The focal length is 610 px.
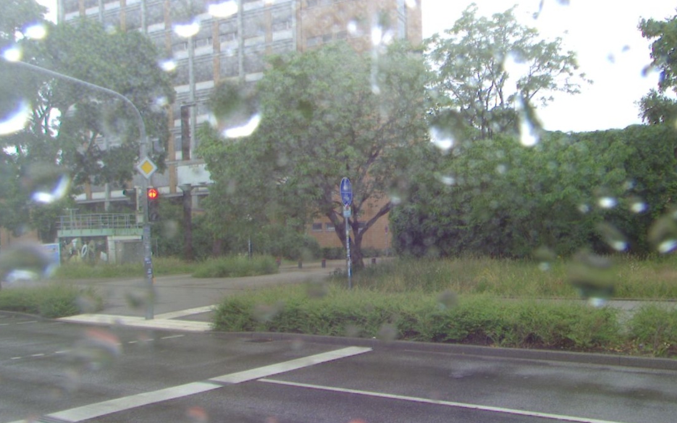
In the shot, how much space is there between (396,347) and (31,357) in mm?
5794

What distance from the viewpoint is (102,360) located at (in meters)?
9.34

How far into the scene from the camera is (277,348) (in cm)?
1034

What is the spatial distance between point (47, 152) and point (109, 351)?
3727 centimetres

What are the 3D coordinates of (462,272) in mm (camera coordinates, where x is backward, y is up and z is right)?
(-18177, -1772, 3791)

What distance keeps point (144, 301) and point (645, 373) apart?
1531 centimetres

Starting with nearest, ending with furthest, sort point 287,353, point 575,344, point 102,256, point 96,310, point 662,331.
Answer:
point 662,331 → point 575,344 → point 287,353 → point 96,310 → point 102,256

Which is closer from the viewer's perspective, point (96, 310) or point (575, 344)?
point (575, 344)

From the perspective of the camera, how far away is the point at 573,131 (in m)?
26.8

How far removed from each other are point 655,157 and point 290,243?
2754 centimetres

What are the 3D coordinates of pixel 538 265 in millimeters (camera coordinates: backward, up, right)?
(-20096, -1752, 6772)

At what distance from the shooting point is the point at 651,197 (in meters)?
24.7

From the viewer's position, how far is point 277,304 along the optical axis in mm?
12042

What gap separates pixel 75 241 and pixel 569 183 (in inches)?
1209

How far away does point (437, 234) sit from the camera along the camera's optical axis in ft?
94.7

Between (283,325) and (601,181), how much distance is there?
48.0 feet

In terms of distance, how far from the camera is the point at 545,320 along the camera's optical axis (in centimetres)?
908

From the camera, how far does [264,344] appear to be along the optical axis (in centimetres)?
1164

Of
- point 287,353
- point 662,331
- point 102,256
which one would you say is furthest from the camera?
point 102,256

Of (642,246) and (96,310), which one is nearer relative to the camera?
(96,310)

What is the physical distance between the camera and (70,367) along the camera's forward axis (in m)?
8.75

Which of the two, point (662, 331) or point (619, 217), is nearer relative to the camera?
point (662, 331)

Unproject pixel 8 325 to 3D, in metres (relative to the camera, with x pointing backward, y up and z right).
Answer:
(-14.71, -2.63, -7.78)
